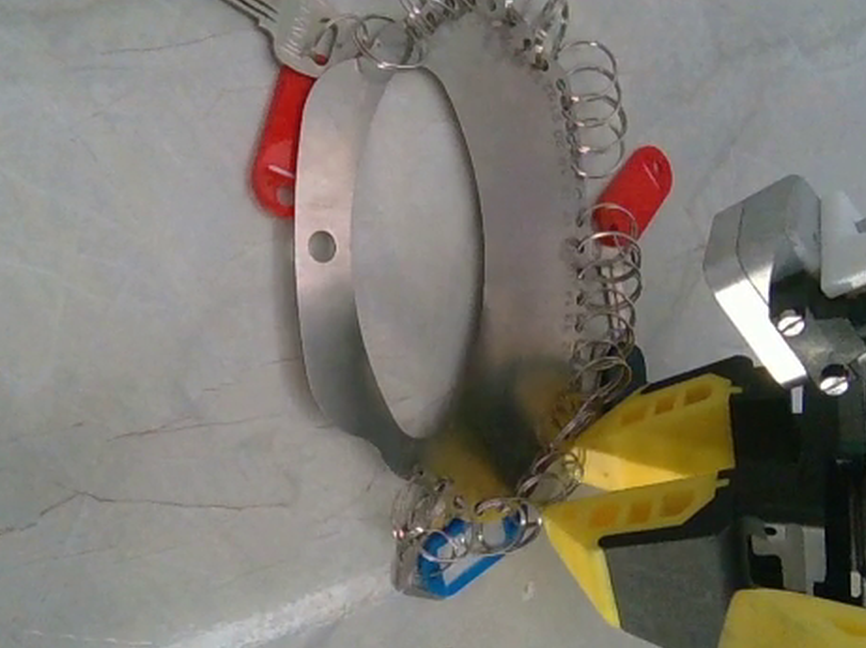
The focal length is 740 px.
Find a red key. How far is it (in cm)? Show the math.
Location: (273, 173)
Endpoints: (270, 211), (291, 70)
Size in pixels = √((291 − 270)² + (211 − 70)²) = 143 px
Physical size ≈ 4.1 cm
Distance from the camera = focal length × physical size ÷ size in pixels = 740 × 4.1 ÷ 143 = 21.2 cm
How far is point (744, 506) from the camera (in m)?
0.19
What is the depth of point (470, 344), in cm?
24.7
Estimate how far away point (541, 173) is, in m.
0.26
